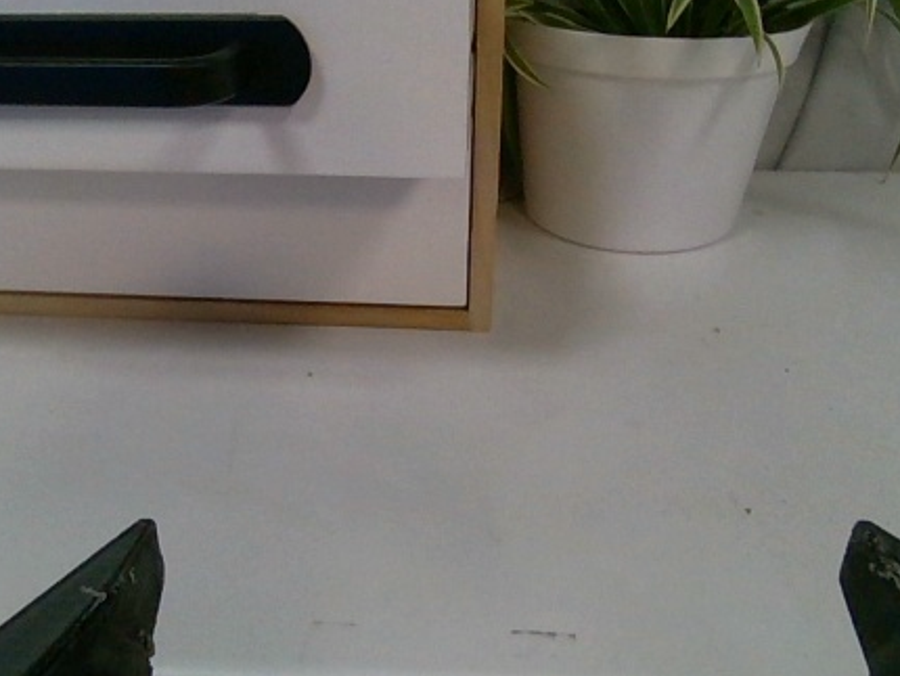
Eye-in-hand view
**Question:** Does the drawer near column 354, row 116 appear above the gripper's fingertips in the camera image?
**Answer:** yes

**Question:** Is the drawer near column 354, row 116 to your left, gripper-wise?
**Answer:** yes

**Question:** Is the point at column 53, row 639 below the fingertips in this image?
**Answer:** yes

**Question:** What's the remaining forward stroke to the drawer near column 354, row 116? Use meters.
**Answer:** 0.220 m

